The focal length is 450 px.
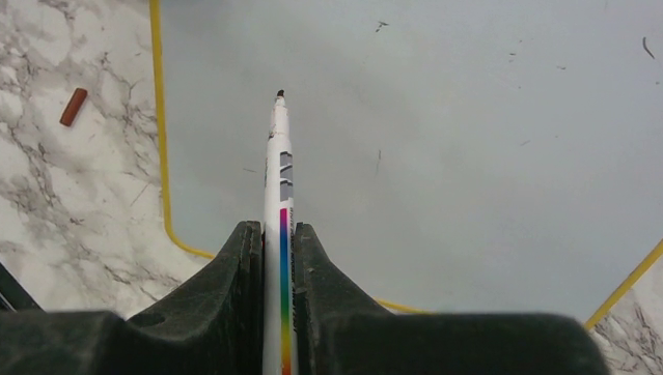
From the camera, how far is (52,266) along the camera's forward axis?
407 millimetres

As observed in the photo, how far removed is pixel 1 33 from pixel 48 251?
0.261 metres

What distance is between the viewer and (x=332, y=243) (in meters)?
0.354

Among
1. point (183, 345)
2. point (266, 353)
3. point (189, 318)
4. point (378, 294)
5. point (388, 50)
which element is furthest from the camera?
point (378, 294)

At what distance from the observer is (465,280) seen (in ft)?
1.169

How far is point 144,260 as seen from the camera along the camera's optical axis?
1.354 ft

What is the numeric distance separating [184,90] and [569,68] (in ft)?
0.747

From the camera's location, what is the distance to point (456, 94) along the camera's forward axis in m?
0.264

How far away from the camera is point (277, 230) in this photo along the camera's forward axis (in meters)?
0.139

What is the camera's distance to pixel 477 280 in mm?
354

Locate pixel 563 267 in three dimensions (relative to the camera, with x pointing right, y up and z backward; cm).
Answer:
(16.5, -5.7, -33.4)

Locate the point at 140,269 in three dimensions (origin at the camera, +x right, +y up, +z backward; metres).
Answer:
(-0.179, -0.077, -0.410)

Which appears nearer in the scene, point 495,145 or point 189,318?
point 189,318

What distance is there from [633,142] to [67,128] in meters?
0.479

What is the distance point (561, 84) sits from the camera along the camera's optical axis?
9.90 inches

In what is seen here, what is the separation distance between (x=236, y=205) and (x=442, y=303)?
7.28 inches

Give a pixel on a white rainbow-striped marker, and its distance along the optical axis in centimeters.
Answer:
(277, 162), 16.1 centimeters

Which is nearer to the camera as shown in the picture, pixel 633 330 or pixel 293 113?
pixel 293 113
